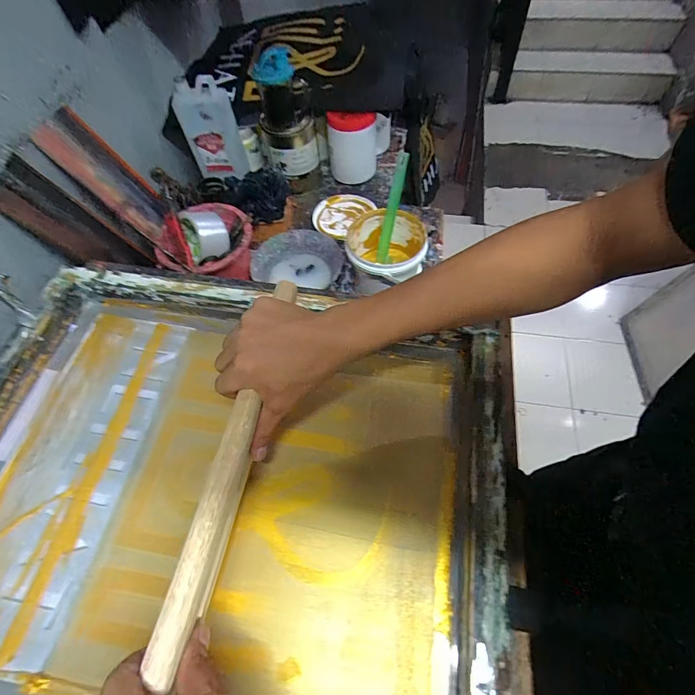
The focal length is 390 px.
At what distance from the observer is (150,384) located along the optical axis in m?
0.453

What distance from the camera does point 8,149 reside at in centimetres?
54.1

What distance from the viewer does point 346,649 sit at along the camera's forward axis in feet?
1.060

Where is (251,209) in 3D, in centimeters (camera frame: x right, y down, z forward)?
(-17.8, -25.6, 71.6)

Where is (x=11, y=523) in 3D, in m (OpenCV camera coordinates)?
(-0.329, 0.171, 0.377)

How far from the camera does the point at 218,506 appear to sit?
27.8cm

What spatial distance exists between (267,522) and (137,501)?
135 mm

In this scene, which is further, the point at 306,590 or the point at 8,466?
the point at 8,466

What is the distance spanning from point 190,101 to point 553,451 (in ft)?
4.696

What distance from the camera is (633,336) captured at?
54.06 inches

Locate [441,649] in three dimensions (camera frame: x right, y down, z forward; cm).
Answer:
(7.8, 24.9, 31.8)

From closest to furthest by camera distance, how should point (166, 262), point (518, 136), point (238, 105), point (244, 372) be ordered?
point (244, 372)
point (166, 262)
point (238, 105)
point (518, 136)

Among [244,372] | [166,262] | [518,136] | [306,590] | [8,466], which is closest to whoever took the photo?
[244,372]

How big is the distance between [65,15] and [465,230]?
4.891ft

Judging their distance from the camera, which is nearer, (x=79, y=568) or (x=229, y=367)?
(x=229, y=367)

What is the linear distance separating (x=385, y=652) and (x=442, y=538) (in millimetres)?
103

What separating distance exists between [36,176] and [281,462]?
0.553 metres

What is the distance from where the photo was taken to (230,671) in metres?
0.318

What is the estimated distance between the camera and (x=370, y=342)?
32.7cm

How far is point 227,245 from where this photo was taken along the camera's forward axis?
0.627m

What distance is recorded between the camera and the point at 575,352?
4.722ft

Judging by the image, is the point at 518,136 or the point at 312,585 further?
the point at 518,136

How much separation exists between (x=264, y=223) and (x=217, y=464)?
22.04 inches
